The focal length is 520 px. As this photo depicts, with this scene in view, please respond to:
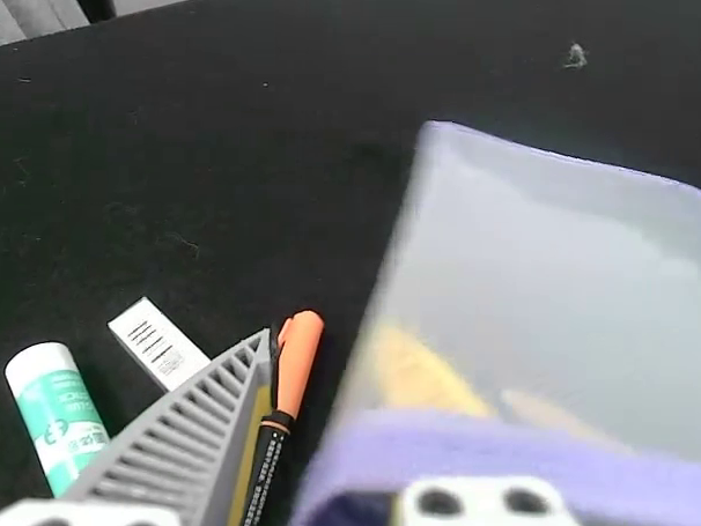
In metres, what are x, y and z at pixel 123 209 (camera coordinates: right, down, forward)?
(-0.106, -0.025, 0.243)

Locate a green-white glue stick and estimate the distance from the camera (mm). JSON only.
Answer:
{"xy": [52, 414], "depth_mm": 162}

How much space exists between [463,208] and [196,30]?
21.5cm

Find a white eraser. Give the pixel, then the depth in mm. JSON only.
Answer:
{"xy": [156, 341], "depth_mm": 183}

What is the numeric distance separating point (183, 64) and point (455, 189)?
0.182 meters

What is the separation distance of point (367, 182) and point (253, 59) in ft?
0.398

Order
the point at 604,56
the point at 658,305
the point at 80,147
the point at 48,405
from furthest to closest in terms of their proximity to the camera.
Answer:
the point at 604,56 → the point at 80,147 → the point at 658,305 → the point at 48,405

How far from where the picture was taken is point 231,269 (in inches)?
8.94

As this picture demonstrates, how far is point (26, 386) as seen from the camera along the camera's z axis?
0.168 m

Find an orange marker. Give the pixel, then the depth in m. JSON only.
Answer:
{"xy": [290, 375], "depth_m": 0.187}

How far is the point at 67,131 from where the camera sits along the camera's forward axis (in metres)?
0.273

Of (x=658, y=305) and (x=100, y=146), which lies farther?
(x=100, y=146)

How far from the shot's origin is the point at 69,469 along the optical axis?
0.504ft

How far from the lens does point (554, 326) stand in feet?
0.663

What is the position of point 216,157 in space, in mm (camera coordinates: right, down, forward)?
(-69, -54, 268)

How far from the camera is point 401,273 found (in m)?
0.216

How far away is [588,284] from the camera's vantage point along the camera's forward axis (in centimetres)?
21.3

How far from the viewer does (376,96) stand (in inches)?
12.11

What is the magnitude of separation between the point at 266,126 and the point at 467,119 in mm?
113

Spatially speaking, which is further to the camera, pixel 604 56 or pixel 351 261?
pixel 604 56
